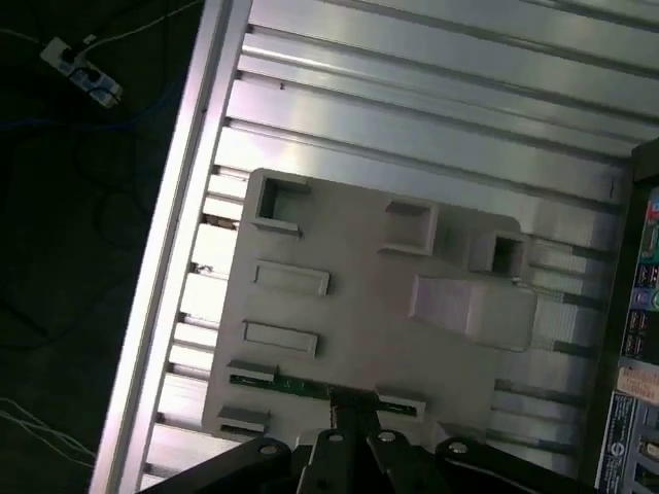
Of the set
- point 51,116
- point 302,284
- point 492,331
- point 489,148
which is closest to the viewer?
point 492,331

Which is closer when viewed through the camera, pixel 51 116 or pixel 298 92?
pixel 298 92

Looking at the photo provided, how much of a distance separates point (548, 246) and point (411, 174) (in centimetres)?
12.7

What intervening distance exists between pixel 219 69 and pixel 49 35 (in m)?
1.181

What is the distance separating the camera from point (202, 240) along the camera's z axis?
32.1 centimetres

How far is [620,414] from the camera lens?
0.305 meters

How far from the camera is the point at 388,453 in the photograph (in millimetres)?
108

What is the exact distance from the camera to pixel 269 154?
0.324 metres

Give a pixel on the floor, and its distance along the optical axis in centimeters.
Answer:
(73, 257), 113.0 centimeters

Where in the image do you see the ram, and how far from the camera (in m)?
(293, 383), 0.300 m

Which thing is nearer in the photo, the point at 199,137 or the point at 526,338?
the point at 526,338

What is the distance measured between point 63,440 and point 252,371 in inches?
45.49

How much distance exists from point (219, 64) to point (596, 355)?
375 mm

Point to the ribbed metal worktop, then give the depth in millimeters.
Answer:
(432, 114), 330 millimeters

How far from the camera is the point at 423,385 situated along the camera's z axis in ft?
1.031

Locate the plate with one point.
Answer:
[350, 298]

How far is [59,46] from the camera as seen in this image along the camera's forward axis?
112.9cm

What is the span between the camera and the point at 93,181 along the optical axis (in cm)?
113.8

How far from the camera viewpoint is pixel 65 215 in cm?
113.2

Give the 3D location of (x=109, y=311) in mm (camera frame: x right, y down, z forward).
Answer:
(-608, 162, 1129)

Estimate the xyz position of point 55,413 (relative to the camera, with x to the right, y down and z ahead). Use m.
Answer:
(-0.756, 0.445, 1.118)
